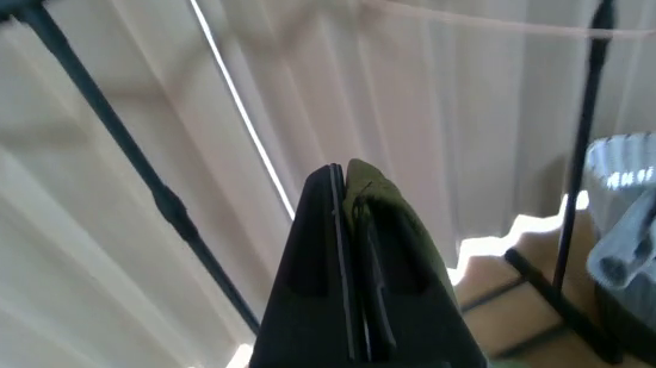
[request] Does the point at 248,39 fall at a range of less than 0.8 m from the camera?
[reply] yes
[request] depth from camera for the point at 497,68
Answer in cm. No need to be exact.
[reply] Estimated at 88 cm.
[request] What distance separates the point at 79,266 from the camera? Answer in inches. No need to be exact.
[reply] The point at 79,266 sits about 32 in away.
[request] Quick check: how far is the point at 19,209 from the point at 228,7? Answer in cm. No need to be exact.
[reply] I get 54 cm.
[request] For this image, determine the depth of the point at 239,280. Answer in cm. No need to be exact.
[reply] 100 cm from the camera.
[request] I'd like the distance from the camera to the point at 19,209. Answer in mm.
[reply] 702 mm or so.
